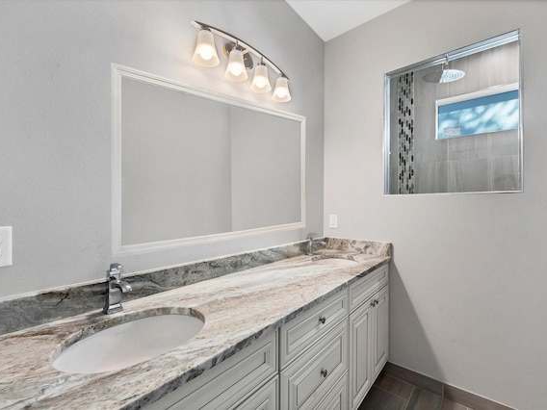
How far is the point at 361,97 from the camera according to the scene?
1995mm

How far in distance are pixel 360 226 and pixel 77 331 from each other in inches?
69.7

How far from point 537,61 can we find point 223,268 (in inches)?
78.4

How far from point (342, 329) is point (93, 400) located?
1.09 meters

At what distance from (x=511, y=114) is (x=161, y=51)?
191cm

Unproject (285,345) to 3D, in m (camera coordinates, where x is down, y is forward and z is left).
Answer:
(0.52, 0.95, -0.04)

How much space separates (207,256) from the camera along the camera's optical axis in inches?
53.5

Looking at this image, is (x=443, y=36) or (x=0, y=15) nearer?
(x=0, y=15)

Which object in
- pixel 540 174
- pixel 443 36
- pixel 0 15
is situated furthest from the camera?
pixel 443 36

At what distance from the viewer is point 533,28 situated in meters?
1.39

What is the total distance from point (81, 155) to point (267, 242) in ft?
3.57

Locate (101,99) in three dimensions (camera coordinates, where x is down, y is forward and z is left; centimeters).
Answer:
(-41, 100, 67)

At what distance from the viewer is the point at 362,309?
1.51 m

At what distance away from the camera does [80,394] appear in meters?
0.55

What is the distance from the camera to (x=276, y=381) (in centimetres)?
92

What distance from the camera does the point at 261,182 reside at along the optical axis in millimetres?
1689

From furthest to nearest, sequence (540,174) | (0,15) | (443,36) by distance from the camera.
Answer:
(443,36) > (540,174) > (0,15)

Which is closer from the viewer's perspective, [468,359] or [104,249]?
[104,249]

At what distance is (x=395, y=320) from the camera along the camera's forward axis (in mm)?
1857

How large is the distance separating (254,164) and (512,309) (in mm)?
1686

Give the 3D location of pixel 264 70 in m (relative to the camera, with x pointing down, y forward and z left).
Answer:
(-0.80, 1.55, 0.06)

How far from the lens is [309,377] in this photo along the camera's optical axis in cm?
108
